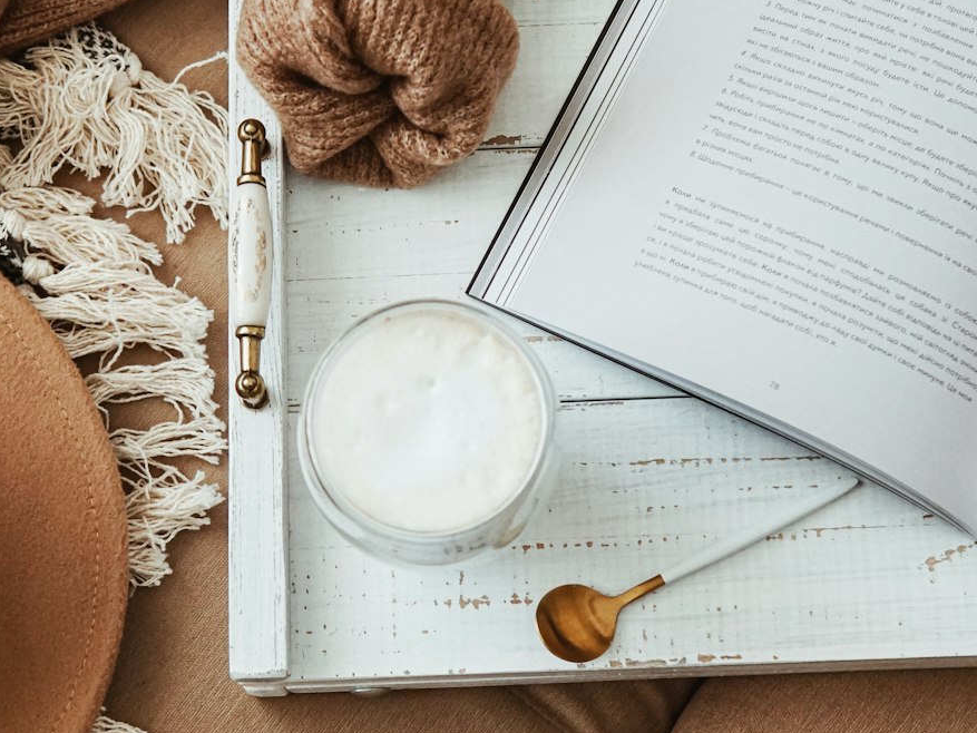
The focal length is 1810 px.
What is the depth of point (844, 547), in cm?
65.8
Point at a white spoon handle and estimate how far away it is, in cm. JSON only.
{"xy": [759, 529], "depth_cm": 65.8}
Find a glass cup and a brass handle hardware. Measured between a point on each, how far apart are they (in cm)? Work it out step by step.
Glass cup: at (428, 433), depth ≈ 61.1 cm
Brass handle hardware: at (252, 263), depth ≈ 65.0 cm
Offset in the image plane ≈ 8.6 cm
Depth offset = 65.0 - 61.1 = 3.9 cm
Distance = √(offset in the image plane² + depth offset²) = √(8.6² + 3.9²) = 9.4 cm
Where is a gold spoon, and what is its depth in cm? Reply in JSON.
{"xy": [601, 613], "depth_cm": 64.5}
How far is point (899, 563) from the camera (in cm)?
65.7
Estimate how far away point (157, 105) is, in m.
0.810
